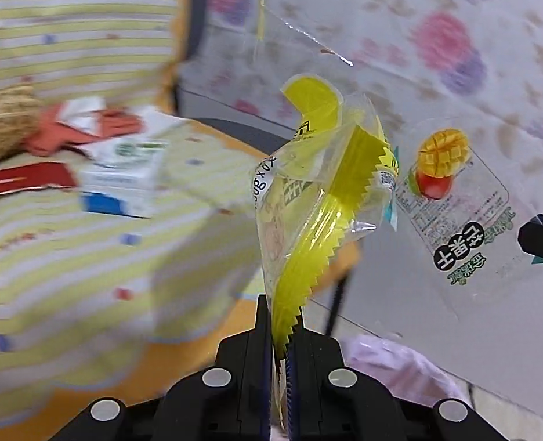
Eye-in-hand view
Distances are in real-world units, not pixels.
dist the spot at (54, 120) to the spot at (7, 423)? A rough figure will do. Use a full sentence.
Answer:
The distance from the spot at (54, 120) to the spot at (7, 423) is 0.38 metres.
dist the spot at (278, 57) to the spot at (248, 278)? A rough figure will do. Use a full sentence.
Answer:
The distance from the spot at (278, 57) to the spot at (248, 278) is 0.58 metres.
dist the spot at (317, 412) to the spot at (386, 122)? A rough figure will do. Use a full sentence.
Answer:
The distance from the spot at (317, 412) to the spot at (386, 122) is 0.65 metres.
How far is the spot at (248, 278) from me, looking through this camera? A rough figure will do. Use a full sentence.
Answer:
The camera is separated from the spot at (248, 278) by 0.29 metres.
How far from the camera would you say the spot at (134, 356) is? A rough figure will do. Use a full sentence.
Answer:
The spot at (134, 356) lies at roughly 0.21 metres from the camera.
